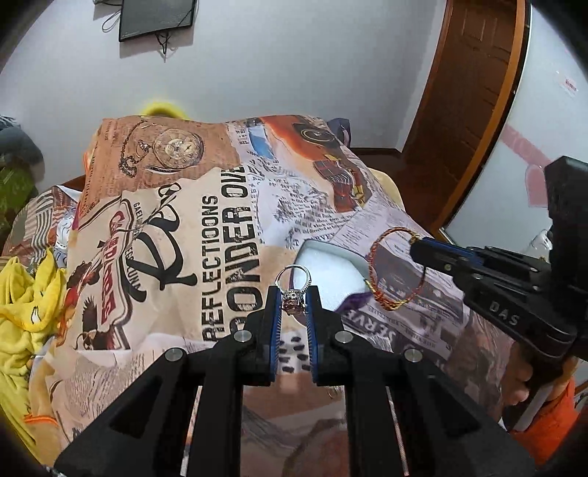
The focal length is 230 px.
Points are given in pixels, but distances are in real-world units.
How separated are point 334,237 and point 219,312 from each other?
189 mm

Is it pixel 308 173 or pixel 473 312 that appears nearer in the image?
pixel 473 312

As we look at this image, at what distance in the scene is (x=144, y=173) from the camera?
0.38 m

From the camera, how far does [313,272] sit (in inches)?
9.91

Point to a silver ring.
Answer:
(294, 289)

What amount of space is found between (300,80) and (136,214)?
1.33 m

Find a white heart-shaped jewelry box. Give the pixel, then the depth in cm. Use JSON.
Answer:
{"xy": [330, 273], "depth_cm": 25.0}

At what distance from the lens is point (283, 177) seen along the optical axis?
396mm

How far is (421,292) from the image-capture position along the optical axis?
0.26 meters

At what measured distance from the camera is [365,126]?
1.70m

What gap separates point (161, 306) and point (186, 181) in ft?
0.87

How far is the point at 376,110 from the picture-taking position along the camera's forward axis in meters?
1.60

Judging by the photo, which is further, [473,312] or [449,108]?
[449,108]

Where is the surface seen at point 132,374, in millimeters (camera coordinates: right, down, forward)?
(-132, 112, 121)

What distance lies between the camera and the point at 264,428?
122 millimetres

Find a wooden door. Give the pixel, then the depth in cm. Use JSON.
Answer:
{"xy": [467, 109], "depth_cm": 116.5}

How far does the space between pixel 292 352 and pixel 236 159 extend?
0.44 meters

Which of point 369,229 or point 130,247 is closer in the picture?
point 130,247

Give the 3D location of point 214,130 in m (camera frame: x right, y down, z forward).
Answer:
(-0.255, -0.336, 0.629)

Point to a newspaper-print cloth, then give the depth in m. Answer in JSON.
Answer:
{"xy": [220, 228], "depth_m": 0.289}

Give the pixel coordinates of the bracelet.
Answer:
(395,269)

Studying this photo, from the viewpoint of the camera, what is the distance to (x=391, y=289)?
26.4 centimetres
